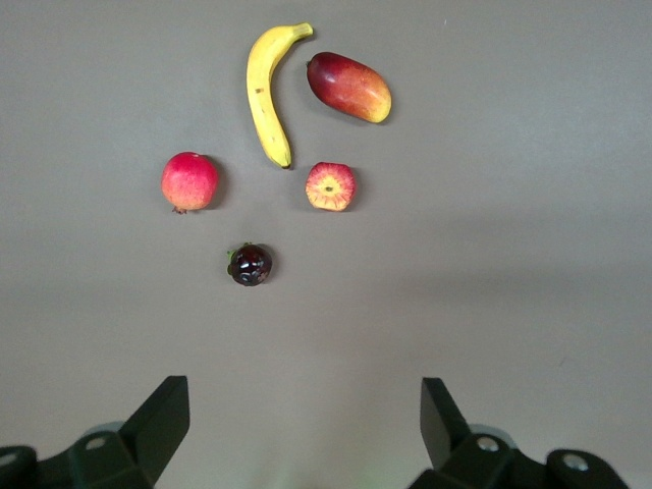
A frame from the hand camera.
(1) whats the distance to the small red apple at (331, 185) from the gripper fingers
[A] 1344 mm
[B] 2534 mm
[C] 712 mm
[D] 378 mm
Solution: [D]
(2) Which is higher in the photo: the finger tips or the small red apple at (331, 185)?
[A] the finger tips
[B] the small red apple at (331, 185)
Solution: [B]
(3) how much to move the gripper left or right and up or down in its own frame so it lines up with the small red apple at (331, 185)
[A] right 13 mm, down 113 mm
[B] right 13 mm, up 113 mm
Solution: [B]
